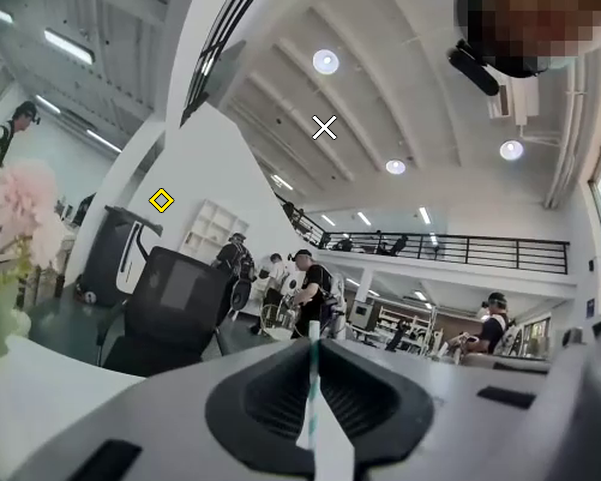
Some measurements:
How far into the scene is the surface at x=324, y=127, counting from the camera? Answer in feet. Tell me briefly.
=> The camera depth at the surface at x=324, y=127 is 20.2 ft.
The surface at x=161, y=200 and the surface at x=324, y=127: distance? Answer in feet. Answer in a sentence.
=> The surface at x=161, y=200 and the surface at x=324, y=127 are 19.2 ft apart.
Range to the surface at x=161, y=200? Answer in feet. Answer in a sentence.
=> The camera's distance to the surface at x=161, y=200 comes out to 9.4 ft.
